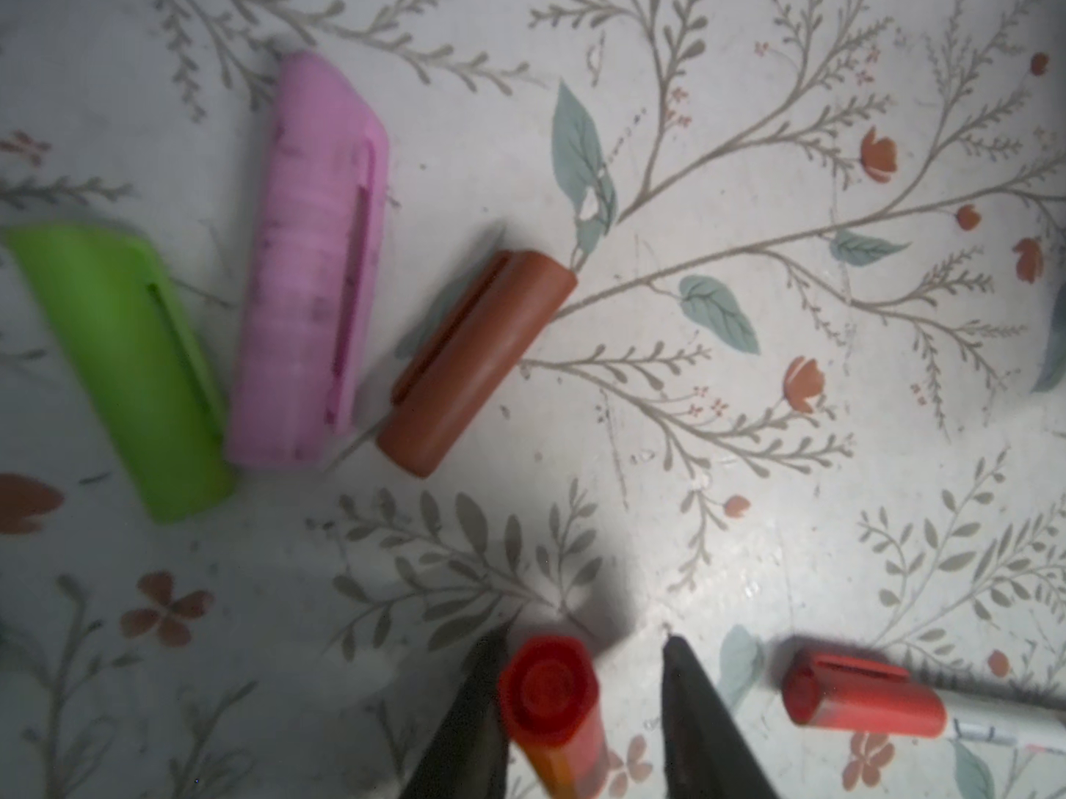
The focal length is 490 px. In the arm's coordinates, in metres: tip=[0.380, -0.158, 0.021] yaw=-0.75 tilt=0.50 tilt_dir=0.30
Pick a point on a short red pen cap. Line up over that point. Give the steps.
Short red pen cap: at (552, 697)
Spot straight below the gripper: (567, 646)
Error right in the picture ≈ -0.008 m
Error up in the picture ≈ 0.004 m
Picture right, in the arm's axes = (cos(yaw), sin(yaw)) = (cos(-0.75), sin(-0.75)) = (0.732, -0.682)
Picture up, in the arm's axes = (-sin(yaw), cos(yaw)) = (0.682, 0.732)
Move = error right × picture right + error up × picture up = -0.008 × (0.732, -0.682) + 0.004 × (0.682, 0.732) = (-0.003, 0.008) m
New position = tip + move = (0.380, -0.158) + (-0.003, 0.008) = (0.377, -0.150) m
Distance to move = √((-0.003)² + 0.008²) = 0.009 m
Already lined up (within 0.02 m)? 0.009 < 0.02, so yes
